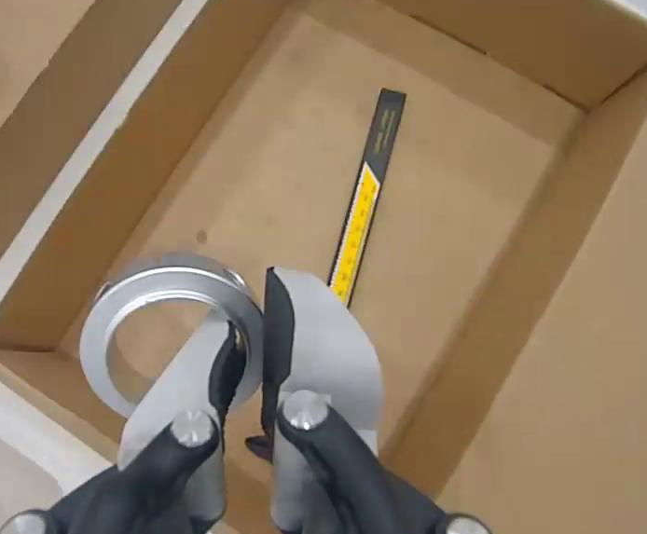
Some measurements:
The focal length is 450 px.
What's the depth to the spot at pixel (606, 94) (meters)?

0.291 meters

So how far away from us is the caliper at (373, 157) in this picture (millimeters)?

283 millimeters

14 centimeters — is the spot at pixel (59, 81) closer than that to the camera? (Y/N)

N

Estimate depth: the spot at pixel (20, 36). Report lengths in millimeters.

285 millimeters

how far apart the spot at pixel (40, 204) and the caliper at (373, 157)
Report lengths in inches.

8.3 inches

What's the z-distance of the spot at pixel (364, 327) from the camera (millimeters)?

266 millimeters

